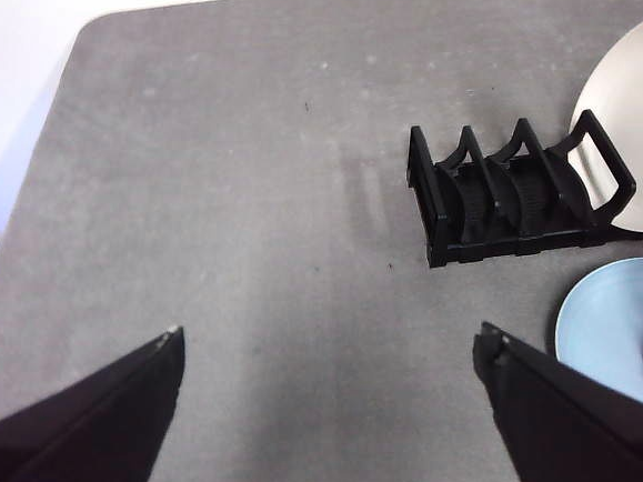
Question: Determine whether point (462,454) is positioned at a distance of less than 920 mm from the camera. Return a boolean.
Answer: True

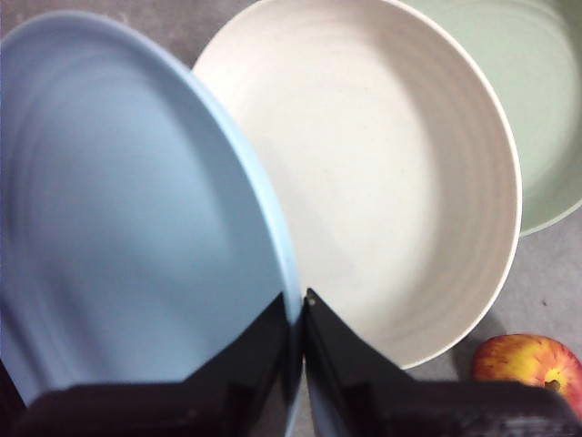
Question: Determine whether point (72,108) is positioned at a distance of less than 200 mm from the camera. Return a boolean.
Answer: True

